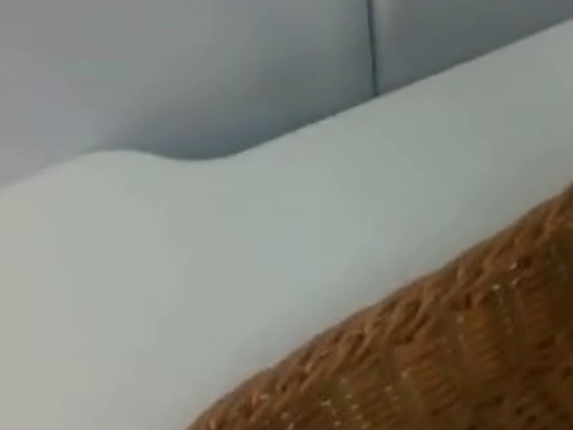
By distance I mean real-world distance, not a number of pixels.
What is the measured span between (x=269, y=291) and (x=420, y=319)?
0.099 metres

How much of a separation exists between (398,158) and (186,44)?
0.100m

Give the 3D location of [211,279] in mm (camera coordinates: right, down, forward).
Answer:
(-30, 26, 496)

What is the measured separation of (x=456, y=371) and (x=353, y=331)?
4.8 centimetres

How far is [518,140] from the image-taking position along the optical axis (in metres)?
0.517

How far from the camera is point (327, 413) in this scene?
41.3cm

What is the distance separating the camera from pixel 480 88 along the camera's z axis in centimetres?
53.4

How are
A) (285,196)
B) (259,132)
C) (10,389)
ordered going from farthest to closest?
(259,132)
(285,196)
(10,389)

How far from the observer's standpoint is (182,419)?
466 mm

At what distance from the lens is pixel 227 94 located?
541mm

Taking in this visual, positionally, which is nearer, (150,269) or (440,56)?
(150,269)

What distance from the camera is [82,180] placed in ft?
1.734

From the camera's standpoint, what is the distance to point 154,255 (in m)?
0.505

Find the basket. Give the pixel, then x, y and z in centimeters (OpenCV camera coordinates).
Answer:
(472, 293), at (6.3, 2.7, 41.2)

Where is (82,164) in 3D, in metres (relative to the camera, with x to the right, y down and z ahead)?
(-0.086, -0.022, 0.533)

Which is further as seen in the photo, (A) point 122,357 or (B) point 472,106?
(B) point 472,106

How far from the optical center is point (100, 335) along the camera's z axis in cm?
48.8
